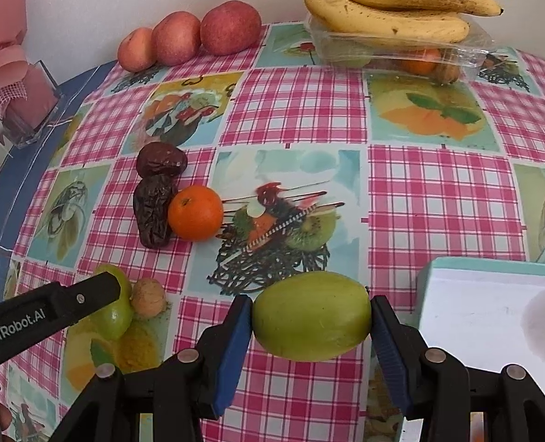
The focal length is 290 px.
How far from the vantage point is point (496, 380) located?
5.3cm

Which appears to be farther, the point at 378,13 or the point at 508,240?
the point at 378,13

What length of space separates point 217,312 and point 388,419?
0.126m

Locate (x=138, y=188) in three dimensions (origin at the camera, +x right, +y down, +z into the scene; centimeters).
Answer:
(-10.2, -2.5, 19.9)

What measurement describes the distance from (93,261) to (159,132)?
141 mm

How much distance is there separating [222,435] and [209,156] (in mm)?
211

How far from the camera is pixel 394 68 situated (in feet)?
0.794

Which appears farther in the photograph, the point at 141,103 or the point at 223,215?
the point at 141,103

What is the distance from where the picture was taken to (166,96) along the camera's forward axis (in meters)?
0.297

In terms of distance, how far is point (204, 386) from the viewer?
0.066 m

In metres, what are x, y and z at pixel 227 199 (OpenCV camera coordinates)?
(-0.034, -0.016, 0.214)

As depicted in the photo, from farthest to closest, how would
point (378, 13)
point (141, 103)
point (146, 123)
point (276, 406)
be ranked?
point (141, 103) > point (146, 123) > point (378, 13) > point (276, 406)

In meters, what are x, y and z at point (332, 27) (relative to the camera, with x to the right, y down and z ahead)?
(0.048, -0.175, 0.208)

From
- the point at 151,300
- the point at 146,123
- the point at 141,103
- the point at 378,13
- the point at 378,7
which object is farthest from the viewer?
the point at 141,103

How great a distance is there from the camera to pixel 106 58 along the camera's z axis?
1.403ft

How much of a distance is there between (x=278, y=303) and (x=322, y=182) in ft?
0.391

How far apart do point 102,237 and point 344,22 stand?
28.5 centimetres

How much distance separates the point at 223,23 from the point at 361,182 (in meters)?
0.257

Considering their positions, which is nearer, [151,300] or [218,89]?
[151,300]

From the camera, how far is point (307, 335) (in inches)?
3.83

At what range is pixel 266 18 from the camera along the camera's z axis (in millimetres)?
342

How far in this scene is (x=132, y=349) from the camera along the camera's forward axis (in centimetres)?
17.6

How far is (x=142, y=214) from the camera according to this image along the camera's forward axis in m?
0.195
